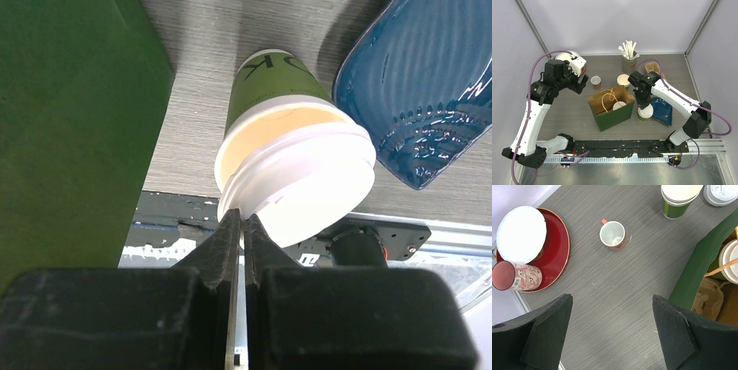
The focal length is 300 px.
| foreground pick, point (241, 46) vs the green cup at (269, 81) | green cup at (269, 81) |
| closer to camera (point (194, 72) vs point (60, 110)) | point (60, 110) |
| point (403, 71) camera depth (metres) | 0.24 |
